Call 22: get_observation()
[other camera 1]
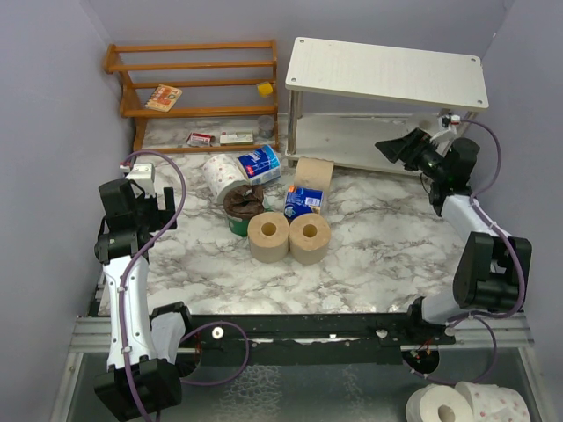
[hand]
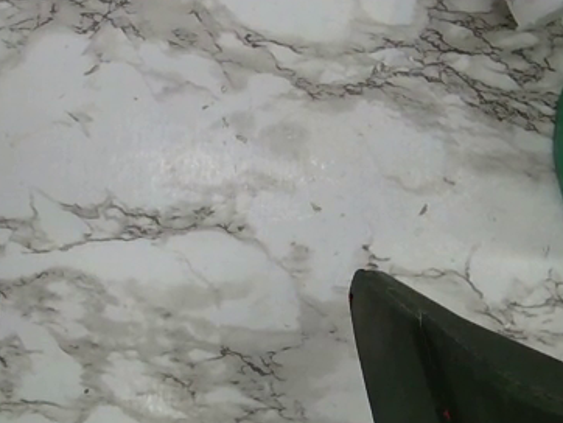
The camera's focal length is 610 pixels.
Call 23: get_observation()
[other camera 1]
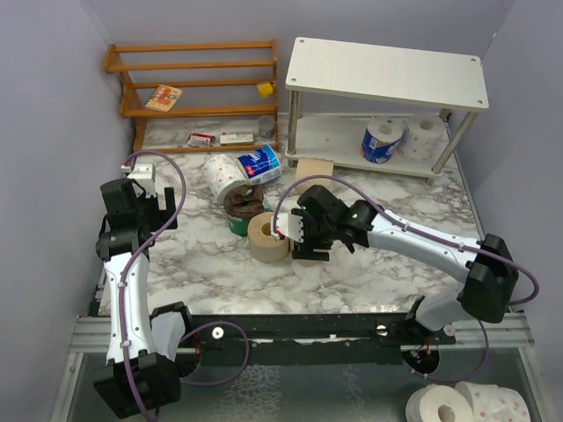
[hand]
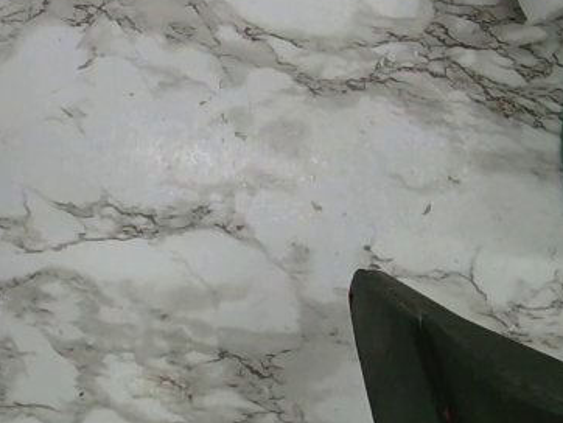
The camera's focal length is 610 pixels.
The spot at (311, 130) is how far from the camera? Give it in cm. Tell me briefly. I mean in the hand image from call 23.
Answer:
I'd say 31.9 cm.
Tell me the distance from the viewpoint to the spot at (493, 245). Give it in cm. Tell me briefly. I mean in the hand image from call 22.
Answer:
The depth is 33.0 cm.
